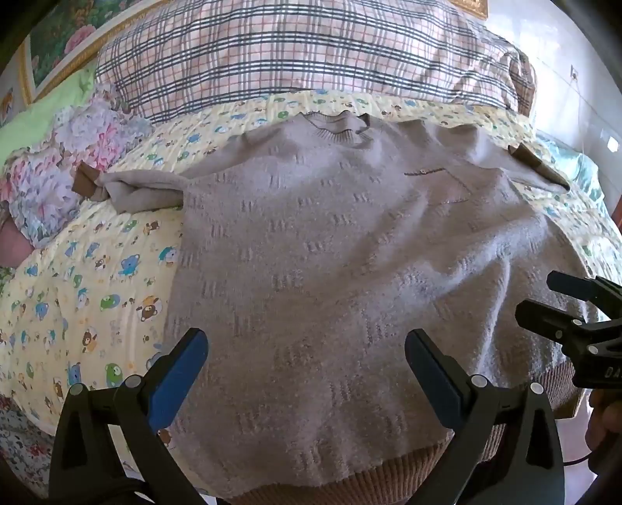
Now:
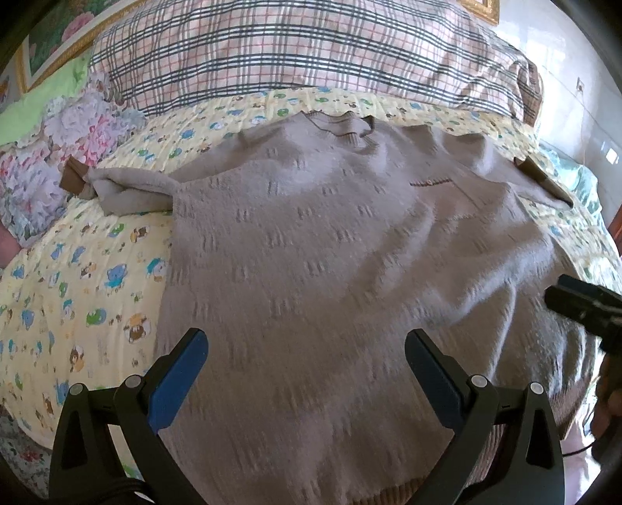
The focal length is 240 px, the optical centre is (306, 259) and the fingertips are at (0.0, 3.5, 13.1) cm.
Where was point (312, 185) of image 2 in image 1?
[311, 177]
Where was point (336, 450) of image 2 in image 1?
[335, 414]
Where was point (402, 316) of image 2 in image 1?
[395, 283]
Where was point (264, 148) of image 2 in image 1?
[266, 147]
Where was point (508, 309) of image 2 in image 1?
[502, 280]
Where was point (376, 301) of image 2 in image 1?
[370, 273]
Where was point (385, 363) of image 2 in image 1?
[379, 326]
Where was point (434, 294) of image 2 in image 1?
[426, 266]
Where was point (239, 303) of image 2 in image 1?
[244, 280]
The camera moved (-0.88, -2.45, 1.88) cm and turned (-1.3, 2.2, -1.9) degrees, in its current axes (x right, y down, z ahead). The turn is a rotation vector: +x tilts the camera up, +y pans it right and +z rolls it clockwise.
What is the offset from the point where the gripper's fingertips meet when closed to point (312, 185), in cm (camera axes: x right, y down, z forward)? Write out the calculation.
Same point in image 1: (311, 177)
Lens distortion: too large to triangulate
Estimated depth ≈ 27.7 cm
Right of the camera ≈ 0.7 cm
Down from the camera ≈ -8.9 cm
From the fingertips = (right, down, depth) - fingertips = (0.7, -8.9, 27.7) - (0.0, 3.5, 13.1) = (0.7, -12.4, 14.6) cm
If I closed now, would that point be between the fingertips? no
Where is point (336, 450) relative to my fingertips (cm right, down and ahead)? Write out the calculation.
Same point in image 1: (335, 414)
Lens distortion: too large to triangulate
Estimated depth ≈ 12.0 cm
Right of the camera ≈ 2.0 cm
Down from the camera ≈ 12.6 cm
From the fingertips = (right, down, depth) - fingertips = (2.0, 12.6, 12.0) - (0.0, 3.5, 13.1) = (2.0, 9.1, -1.1) cm
If I closed now, would that point be between the fingertips? no
